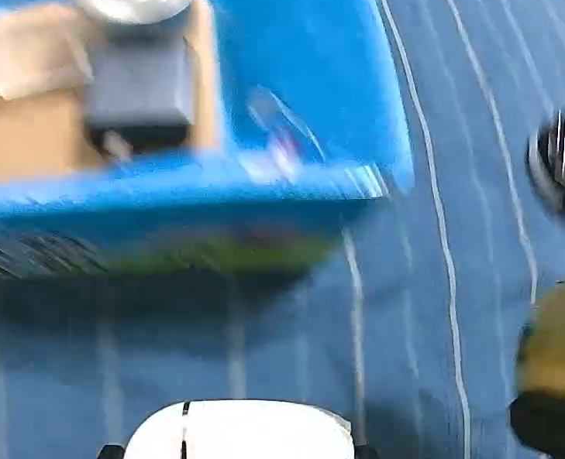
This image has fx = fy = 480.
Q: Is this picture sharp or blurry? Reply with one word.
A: Blurry
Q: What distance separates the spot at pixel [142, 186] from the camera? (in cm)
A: The depth of the spot at pixel [142, 186] is 17.4 cm.
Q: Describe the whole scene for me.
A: A blue open container holding a few items, including a dark boxy one, sits on a blue striped cloth. A white rounded object shows at the bottom edge, and parts of other objects show at the right edge.
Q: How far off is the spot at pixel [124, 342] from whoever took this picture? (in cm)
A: In camera coordinates, the spot at pixel [124, 342] has a depth of 25.2 cm.
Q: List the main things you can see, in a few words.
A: Blue bin with items, striped cloth, white rounded object, dark objects at right
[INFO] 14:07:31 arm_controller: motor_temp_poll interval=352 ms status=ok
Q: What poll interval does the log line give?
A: 352 ms
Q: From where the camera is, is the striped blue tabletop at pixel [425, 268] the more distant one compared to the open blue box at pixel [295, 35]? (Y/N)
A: Y
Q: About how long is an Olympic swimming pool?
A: 50 metres
